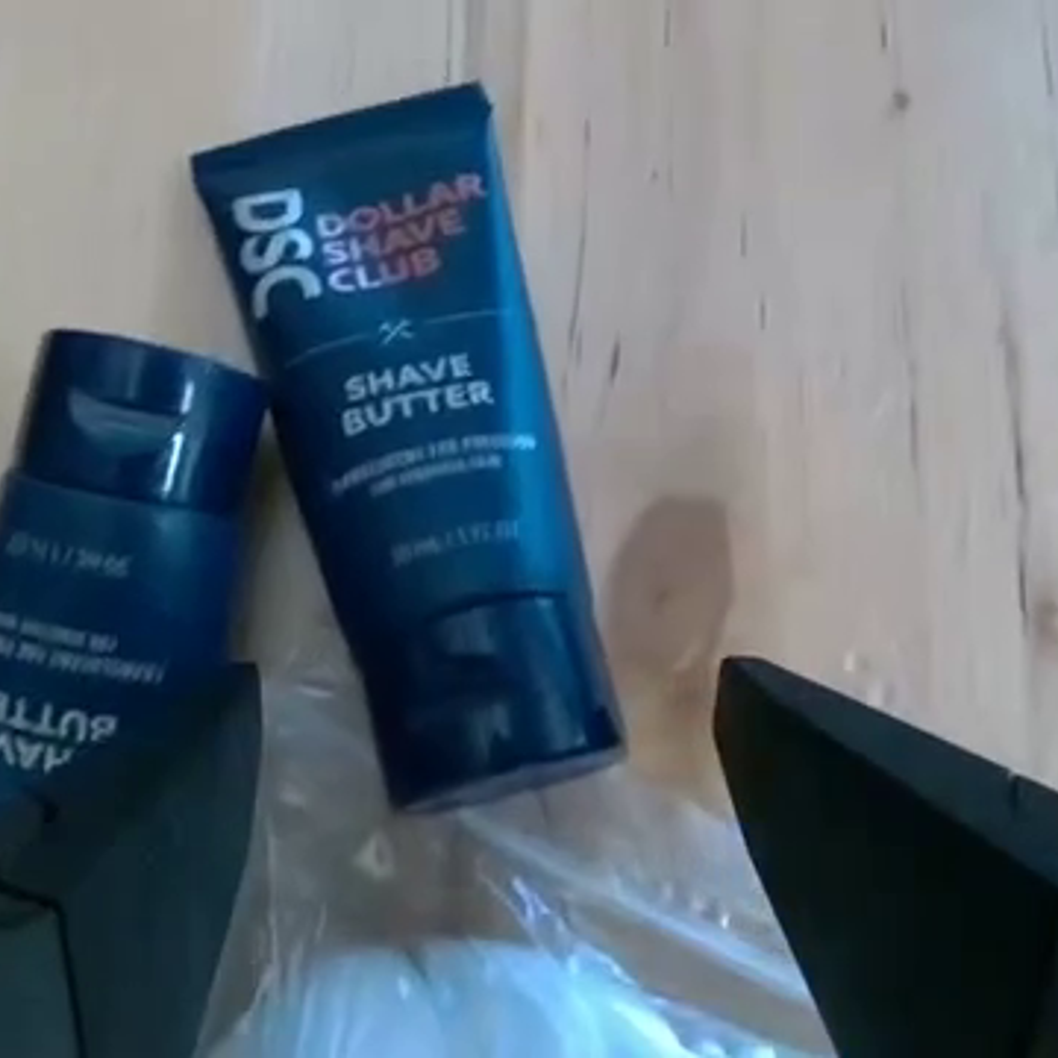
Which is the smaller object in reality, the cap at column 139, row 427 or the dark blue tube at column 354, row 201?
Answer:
the cap
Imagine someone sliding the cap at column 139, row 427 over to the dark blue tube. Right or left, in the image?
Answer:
right
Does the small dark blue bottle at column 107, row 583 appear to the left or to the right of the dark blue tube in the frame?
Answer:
left
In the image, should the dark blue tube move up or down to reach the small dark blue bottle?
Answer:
down
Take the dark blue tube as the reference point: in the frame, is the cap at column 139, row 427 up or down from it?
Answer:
down
